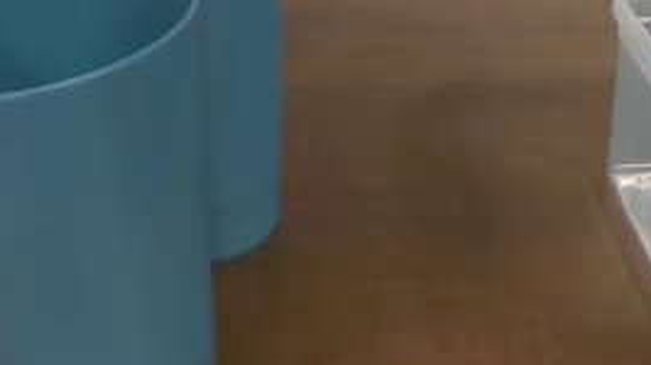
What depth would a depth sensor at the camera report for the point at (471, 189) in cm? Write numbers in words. Forty-one centimetres
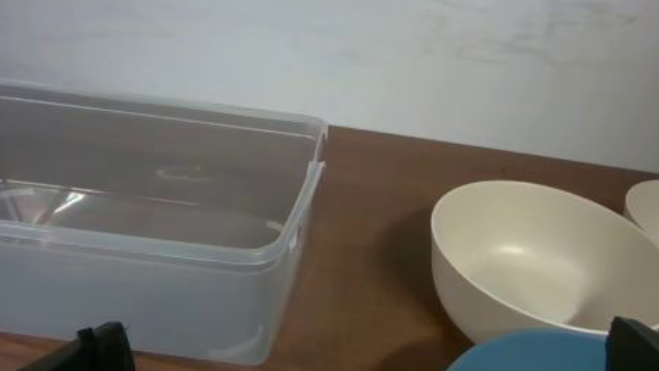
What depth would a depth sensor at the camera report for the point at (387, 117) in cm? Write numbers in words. Sixty-four centimetres
